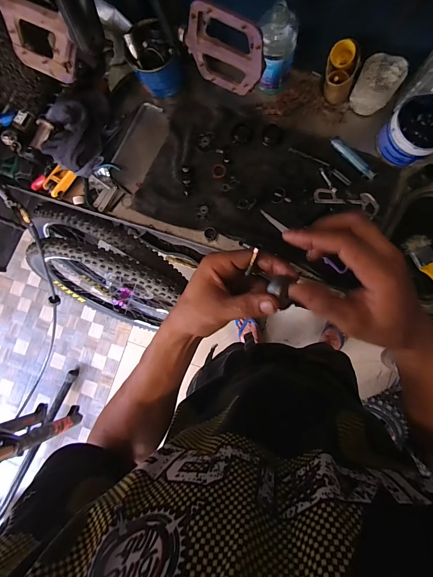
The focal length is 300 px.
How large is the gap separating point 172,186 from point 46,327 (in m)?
1.282

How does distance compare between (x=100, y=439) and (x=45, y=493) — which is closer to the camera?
(x=45, y=493)

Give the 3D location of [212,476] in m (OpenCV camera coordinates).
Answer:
(-0.002, 0.142, 0.249)

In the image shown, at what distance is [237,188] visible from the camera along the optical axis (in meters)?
0.582

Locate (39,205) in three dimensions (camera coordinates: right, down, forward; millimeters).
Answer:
(-570, -281, 971)

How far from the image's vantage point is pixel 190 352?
0.373 metres

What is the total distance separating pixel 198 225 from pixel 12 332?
143.0 centimetres

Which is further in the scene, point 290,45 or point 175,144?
point 175,144

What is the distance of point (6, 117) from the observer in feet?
1.951

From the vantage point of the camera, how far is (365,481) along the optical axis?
24.3 cm

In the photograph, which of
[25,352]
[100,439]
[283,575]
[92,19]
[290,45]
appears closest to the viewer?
[283,575]

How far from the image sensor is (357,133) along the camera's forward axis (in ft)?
1.920

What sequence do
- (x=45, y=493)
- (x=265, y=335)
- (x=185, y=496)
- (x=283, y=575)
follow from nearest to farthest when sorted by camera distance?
(x=283, y=575)
(x=185, y=496)
(x=45, y=493)
(x=265, y=335)

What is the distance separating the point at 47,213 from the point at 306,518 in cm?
96.9

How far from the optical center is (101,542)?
22.1cm

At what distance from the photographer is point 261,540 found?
0.211 meters

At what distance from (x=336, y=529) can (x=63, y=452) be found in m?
0.280

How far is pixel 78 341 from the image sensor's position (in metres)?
1.533

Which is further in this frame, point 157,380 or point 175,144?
point 175,144

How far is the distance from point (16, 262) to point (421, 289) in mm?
1732

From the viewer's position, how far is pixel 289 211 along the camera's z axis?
559mm

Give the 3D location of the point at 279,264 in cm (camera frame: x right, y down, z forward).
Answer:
(6.3, -2.6, 28.6)

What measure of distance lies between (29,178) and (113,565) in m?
0.646
